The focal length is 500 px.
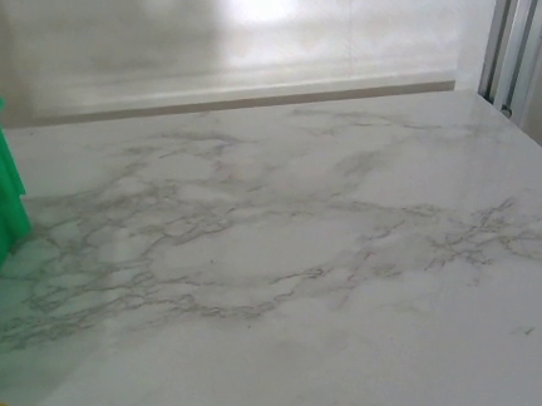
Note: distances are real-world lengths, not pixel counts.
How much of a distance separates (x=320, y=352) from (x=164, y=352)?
0.238 feet

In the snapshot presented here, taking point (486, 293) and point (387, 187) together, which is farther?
point (387, 187)

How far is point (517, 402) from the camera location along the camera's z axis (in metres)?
0.198

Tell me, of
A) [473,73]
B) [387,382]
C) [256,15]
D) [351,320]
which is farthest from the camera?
[473,73]

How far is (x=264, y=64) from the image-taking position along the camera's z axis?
1.569 feet

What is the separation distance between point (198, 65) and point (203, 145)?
0.107 m

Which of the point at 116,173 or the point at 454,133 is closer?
the point at 116,173

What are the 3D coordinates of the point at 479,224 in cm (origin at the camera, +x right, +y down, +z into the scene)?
(12.6, 1.4, 30.1)

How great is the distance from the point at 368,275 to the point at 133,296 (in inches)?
4.98

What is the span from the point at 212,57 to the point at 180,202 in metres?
0.190

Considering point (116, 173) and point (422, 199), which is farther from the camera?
point (116, 173)

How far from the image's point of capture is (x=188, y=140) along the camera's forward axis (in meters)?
0.410

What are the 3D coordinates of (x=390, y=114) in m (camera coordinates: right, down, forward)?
(0.104, -0.076, 0.440)

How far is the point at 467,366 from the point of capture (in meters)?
0.214

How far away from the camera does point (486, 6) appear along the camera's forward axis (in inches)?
18.78

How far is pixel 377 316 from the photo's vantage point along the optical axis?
241 millimetres

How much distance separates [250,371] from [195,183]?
17.1cm

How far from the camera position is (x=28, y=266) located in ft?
0.926

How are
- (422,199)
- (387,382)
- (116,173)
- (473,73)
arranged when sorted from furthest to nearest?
(473,73) → (116,173) → (422,199) → (387,382)

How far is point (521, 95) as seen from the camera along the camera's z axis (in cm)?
48.2

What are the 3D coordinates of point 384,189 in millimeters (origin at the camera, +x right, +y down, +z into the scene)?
(77, -8, 338)

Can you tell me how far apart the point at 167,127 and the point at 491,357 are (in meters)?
0.318

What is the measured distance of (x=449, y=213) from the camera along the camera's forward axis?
312 mm
